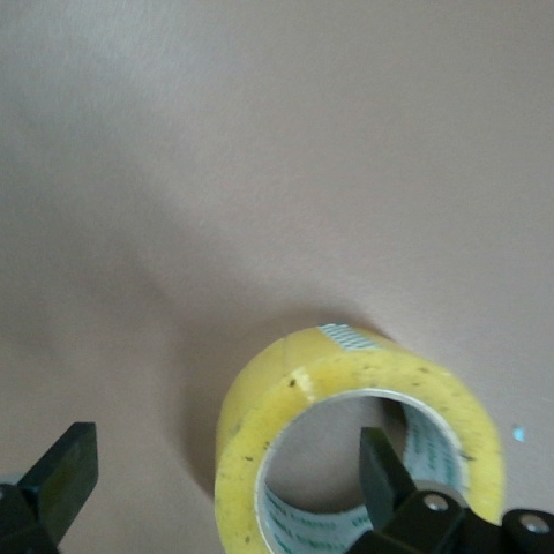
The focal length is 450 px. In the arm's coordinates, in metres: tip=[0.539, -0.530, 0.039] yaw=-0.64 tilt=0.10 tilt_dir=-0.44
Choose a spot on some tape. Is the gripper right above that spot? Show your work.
Tape: at (314, 368)
Where the gripper would land: (229, 451)
Error right in the picture: about 0.030 m
Error up in the picture: about 0.033 m
Picture right, in the arm's axes = (cos(yaw), sin(yaw)) = (cos(-0.64), sin(-0.64)) = (0.802, -0.597)
Picture up, in the arm's axes = (-sin(yaw), cos(yaw)) = (0.597, 0.802)
Move = error right * picture right + error up * picture up = 0.030 * (0.802, -0.597) + 0.033 * (0.597, 0.802) = (0.044, 0.009) m
Target = tip + move = (0.539, -0.530) + (0.044, 0.009) = (0.583, -0.521) m
Distance to move = sqrt(0.044^2 + 0.009^2) = 0.045 m
Lined up (within 0.02 m)? 0.045 >= 0.02, so no
